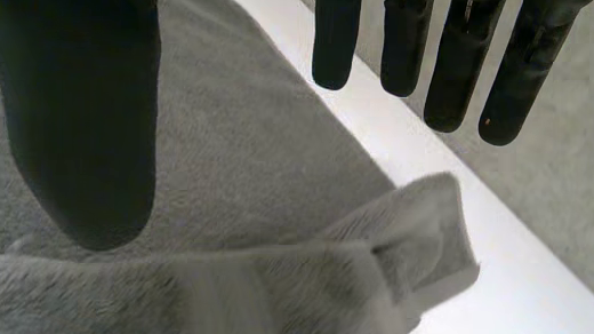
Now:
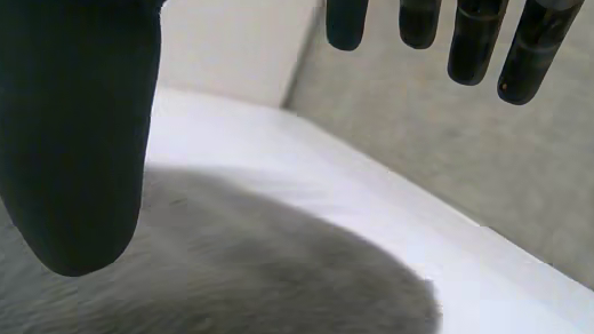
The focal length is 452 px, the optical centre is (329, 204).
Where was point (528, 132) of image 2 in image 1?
out of view
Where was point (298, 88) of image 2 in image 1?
out of view
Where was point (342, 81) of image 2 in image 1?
out of view
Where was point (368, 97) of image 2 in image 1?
out of view
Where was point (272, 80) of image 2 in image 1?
out of view
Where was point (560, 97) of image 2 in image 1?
out of view
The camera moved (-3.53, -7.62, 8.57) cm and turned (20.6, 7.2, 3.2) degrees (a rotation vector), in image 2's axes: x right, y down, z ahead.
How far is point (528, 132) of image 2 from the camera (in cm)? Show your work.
Match in image 1: out of view, so can't triangulate
Estimated depth ≈ 58.6 cm
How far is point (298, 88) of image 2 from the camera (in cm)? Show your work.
Match in image 1: out of view, so can't triangulate
Estimated depth ≈ 72.9 cm
